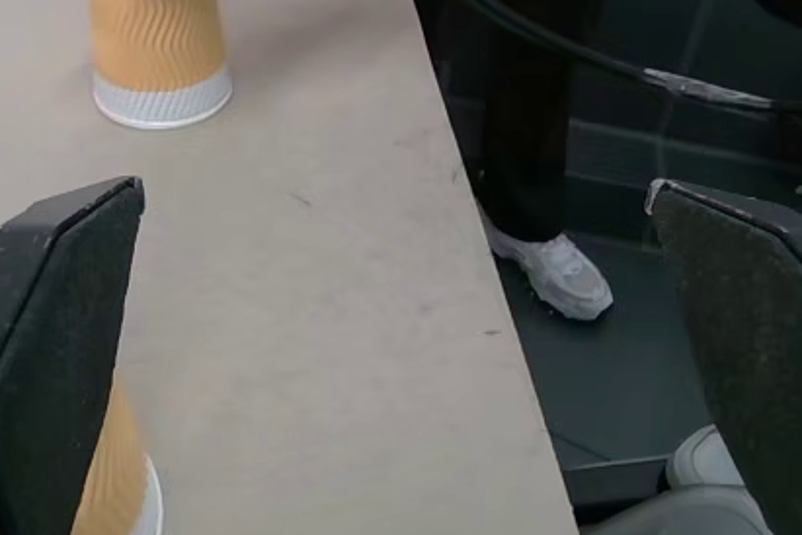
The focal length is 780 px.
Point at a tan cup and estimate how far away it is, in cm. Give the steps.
Location: (159, 45)
Edge pixels: (93, 21), (220, 16)
Size in the image = √((220 − 93)² + (21 − 16)²) = 127 px
Actual size ≈ 5.9 cm
Distance from the camera = focal length × actual size ÷ size in the image = 780 × 5.9 ÷ 127 = 36.2 cm
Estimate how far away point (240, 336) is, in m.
0.27
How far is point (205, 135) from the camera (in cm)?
36.4
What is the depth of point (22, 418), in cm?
6.5
